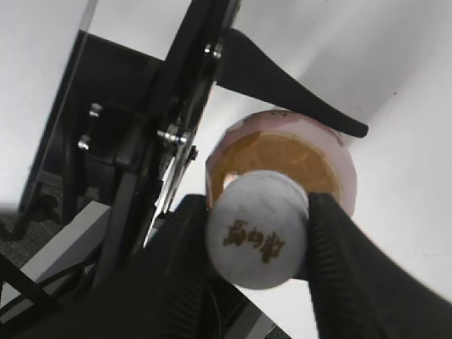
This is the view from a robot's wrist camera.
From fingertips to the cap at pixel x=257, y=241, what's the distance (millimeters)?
12 mm

